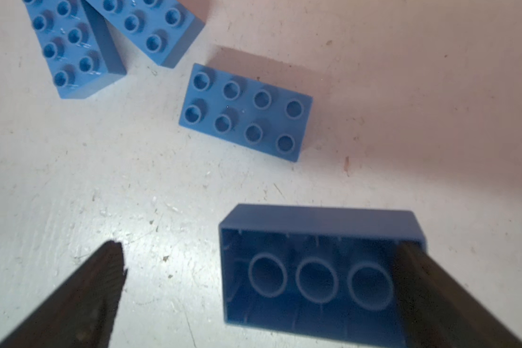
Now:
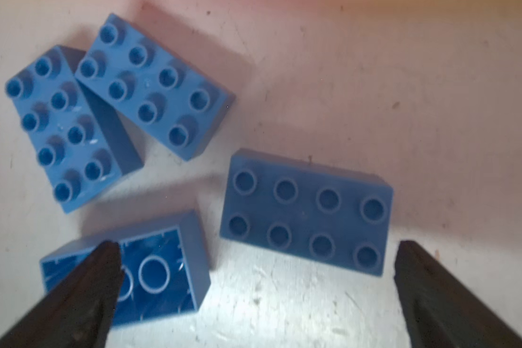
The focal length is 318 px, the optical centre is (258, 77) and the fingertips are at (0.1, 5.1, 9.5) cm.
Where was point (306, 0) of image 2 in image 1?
out of view
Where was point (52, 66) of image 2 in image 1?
out of view
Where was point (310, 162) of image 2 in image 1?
[257, 80]
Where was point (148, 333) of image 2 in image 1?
[118, 205]
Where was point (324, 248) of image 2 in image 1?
[254, 136]
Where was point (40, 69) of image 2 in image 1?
out of view
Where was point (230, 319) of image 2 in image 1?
[183, 198]
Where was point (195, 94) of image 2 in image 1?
[169, 12]
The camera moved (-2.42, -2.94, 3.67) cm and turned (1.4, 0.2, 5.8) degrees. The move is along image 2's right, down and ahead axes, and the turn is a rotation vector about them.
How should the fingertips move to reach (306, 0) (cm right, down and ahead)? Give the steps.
Match in image 1: out of view, so can't triangulate
Estimated depth: about 15.0 cm
Right of the camera: about 2.3 cm
Down from the camera: about -3.4 cm
From the fingertips = (right, down, depth) - fingertips = (2.3, -3.4, 15.0) - (0.1, 5.1, 9.5) = (2.2, -8.5, 5.5) cm
Would the fingertips close on that exact spot? no
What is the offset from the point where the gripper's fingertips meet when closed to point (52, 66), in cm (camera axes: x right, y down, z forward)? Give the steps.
Match in image 1: out of view, so can't triangulate
Estimated depth: about 13.9 cm
Right of the camera = (x - centre x) * depth / focal length = (52 - 258) * 13.9 / 318 = -9.0 cm
Down from the camera = (y - centre y) * depth / focal length = (66 - 77) * 13.9 / 318 = -0.5 cm
From the fingertips = (right, down, depth) - fingertips = (-9.0, -0.5, 13.9) - (0.1, 5.1, 9.5) = (-9.1, -5.6, 4.4) cm
Would the fingertips close on that exact spot? no
